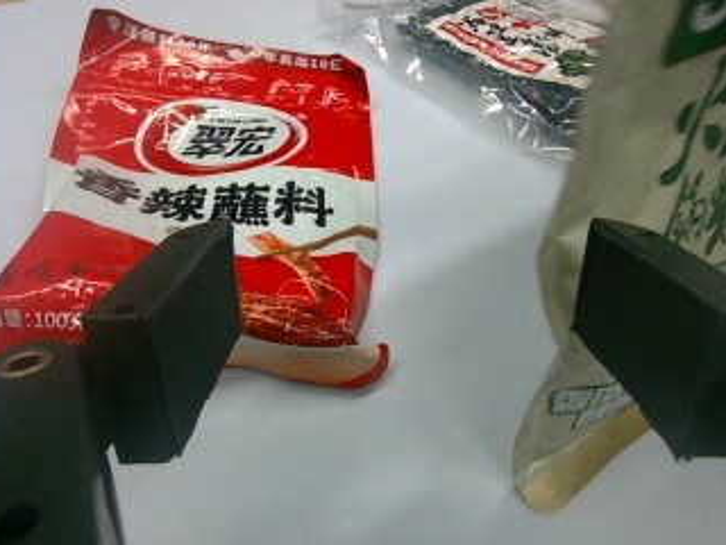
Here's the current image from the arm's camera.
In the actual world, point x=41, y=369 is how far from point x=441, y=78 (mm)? 291 millimetres
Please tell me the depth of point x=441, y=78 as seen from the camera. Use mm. 309 millimetres
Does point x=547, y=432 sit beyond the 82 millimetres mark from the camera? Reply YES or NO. YES
